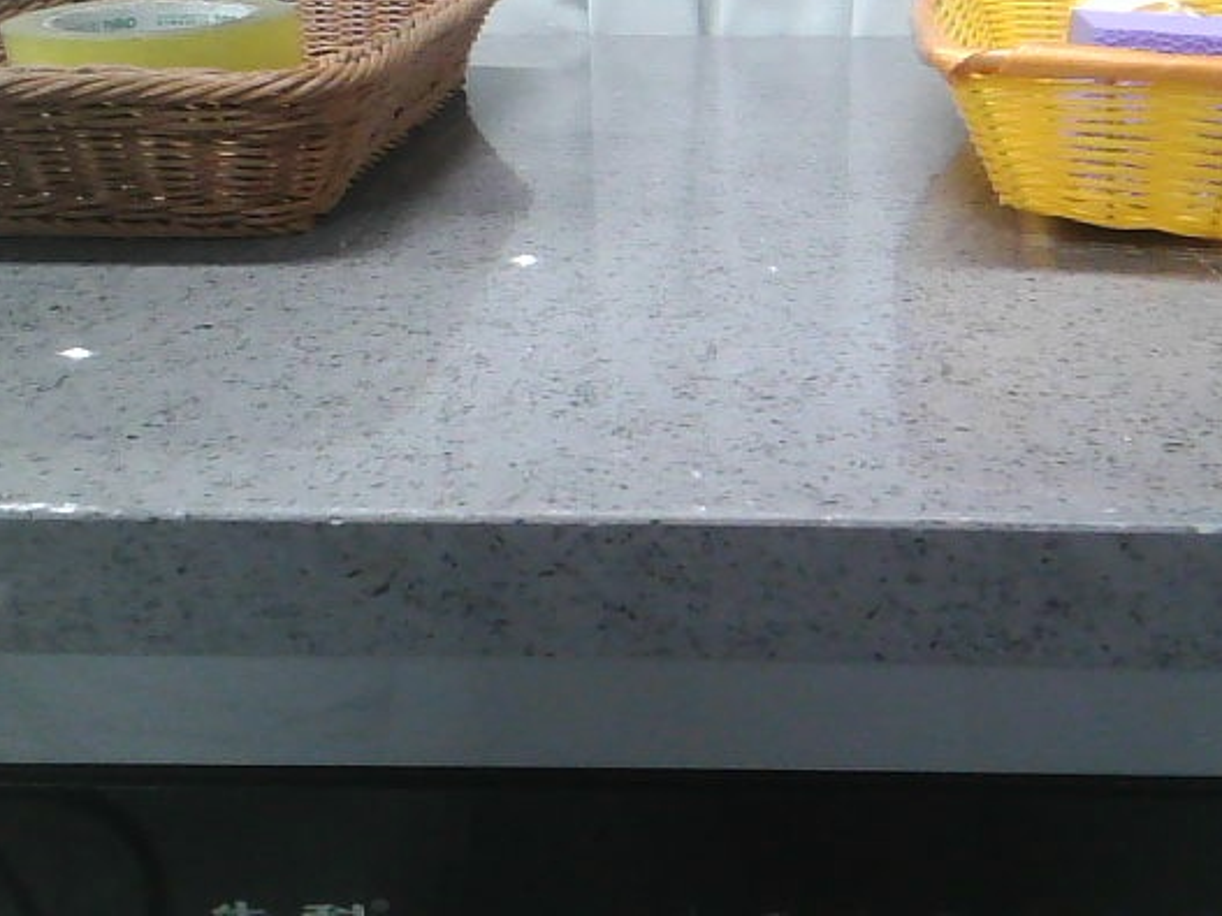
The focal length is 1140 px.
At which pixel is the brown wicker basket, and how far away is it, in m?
(68, 149), 0.381 m
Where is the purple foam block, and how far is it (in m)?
(1107, 31), 0.387 m
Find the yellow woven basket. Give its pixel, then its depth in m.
(1172, 142), 0.359 m
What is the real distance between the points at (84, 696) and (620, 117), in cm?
62.4
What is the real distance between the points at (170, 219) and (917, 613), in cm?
30.2
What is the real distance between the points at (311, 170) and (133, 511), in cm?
17.7
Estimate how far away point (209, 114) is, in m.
0.365
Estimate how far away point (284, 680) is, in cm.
29.3
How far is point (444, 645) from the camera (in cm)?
26.4
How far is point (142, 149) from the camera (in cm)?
38.0
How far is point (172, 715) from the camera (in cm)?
29.7
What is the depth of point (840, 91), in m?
0.870
